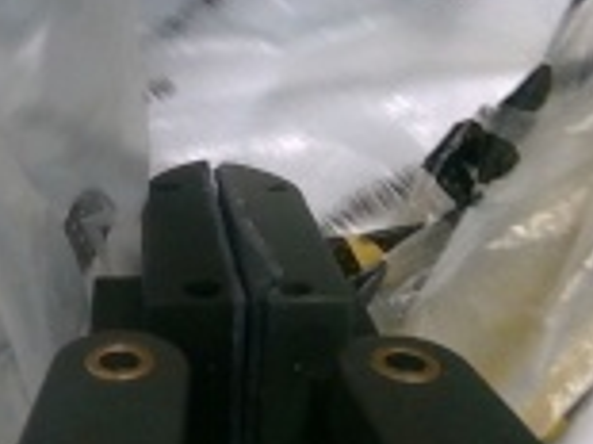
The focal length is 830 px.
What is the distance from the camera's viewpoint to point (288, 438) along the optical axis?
0.087m

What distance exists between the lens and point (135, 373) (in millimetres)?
75

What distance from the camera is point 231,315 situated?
3.41 inches

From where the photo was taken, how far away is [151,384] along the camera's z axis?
73 mm

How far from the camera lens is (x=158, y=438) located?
67mm

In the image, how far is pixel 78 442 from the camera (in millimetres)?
65

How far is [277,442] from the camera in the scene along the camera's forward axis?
0.285ft

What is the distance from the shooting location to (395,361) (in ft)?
0.266

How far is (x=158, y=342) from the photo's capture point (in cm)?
7.9
